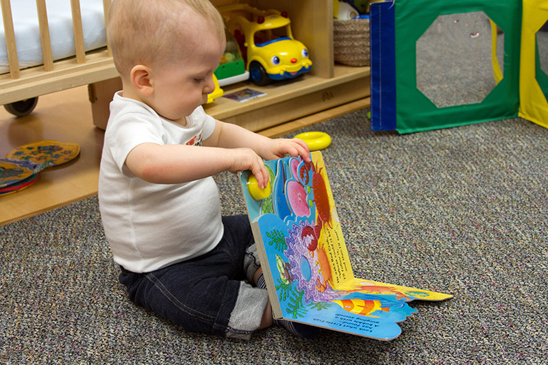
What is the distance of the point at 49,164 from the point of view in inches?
51.1

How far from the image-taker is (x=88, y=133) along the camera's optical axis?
1.53m

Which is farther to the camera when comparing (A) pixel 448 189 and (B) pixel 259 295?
(A) pixel 448 189

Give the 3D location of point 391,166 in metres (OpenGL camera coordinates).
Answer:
(0.27, 0.04, -1.22)

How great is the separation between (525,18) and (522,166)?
45 cm

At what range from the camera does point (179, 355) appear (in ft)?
2.31

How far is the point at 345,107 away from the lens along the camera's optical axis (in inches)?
63.9

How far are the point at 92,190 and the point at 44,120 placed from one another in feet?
1.89

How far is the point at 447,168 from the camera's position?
3.93 feet

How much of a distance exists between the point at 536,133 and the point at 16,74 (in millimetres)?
1208

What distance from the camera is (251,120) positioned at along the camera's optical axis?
1463 millimetres

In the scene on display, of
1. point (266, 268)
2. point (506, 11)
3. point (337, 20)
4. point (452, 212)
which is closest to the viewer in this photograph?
point (266, 268)

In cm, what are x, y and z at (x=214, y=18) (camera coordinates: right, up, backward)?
(-8, 21, -68)

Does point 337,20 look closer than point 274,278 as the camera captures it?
No

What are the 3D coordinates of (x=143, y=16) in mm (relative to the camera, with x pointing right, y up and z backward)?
(-157, 200, -640)

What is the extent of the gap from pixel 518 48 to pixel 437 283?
890 mm

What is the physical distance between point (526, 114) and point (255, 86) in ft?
2.49

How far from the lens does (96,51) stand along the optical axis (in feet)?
3.90

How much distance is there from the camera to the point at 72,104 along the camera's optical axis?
5.80 ft

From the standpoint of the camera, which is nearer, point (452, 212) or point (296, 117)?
point (452, 212)

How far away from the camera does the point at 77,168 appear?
130 centimetres

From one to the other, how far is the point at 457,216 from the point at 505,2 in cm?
71

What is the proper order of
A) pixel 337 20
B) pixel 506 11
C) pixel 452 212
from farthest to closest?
pixel 337 20 → pixel 506 11 → pixel 452 212
